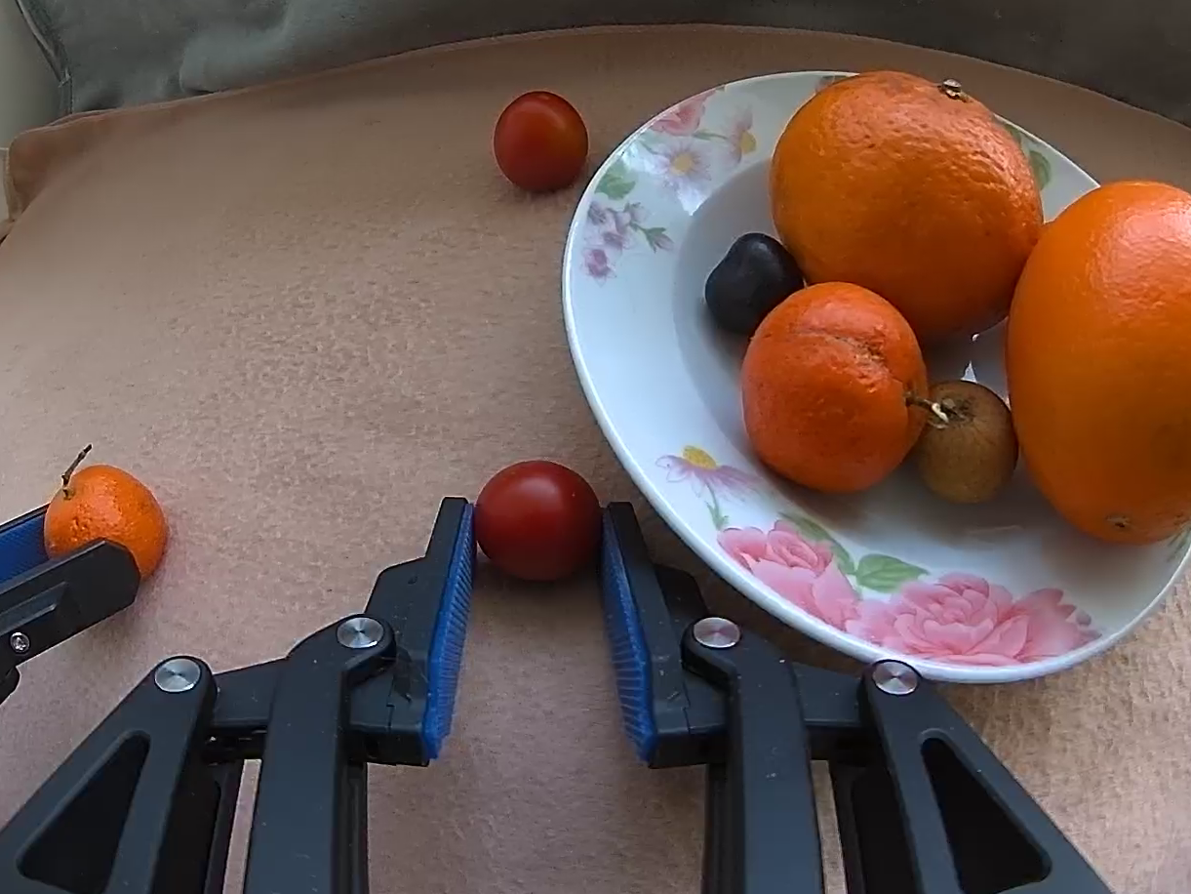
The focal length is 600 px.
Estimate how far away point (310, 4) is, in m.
0.233
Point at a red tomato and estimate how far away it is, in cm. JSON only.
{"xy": [537, 514], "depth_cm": 11.0}
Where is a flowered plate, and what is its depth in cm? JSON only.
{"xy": [982, 593], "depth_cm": 8.0}
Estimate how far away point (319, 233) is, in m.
0.206
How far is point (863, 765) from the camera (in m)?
0.058
